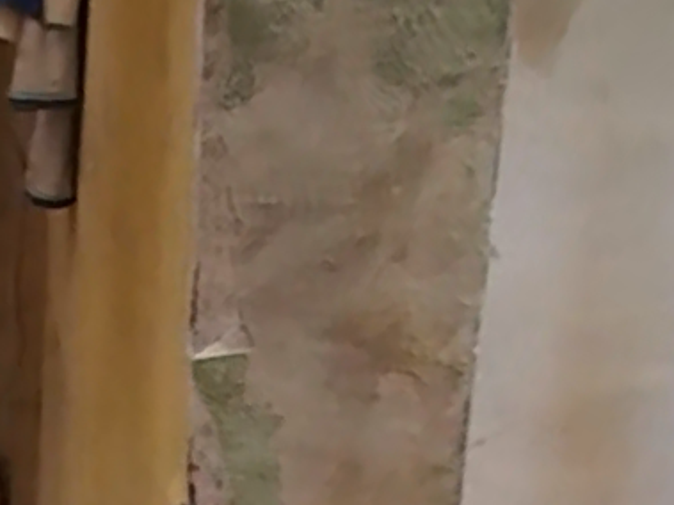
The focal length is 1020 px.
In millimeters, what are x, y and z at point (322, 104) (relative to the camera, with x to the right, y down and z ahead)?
(-5, -57, 390)

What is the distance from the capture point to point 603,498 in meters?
1.433

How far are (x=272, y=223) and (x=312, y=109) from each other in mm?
46

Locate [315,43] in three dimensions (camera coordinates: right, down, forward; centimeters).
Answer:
(-0.8, -7.6, 37.0)

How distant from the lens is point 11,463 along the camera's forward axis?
8.054 feet

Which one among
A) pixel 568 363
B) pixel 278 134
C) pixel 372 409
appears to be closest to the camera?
pixel 278 134

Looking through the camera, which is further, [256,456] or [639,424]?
[639,424]

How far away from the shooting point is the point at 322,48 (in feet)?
1.217

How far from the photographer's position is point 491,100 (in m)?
0.399

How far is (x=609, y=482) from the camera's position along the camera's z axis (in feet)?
4.677

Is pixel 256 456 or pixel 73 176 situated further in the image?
pixel 73 176

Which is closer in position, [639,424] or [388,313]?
[388,313]

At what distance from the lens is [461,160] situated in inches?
15.87

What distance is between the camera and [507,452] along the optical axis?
51.70 inches

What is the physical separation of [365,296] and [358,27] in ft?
0.344

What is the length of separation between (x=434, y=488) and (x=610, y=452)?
41.20 inches

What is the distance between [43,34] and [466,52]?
29.84 inches

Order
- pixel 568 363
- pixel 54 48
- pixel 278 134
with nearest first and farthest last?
pixel 278 134 < pixel 54 48 < pixel 568 363

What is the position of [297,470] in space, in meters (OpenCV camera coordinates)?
(-0.015, 0.086, 0.411)

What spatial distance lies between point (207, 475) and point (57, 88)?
2.063 ft

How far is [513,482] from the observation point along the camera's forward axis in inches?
52.70

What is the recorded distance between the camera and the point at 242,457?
40.3cm

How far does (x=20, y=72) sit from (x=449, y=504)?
778 mm
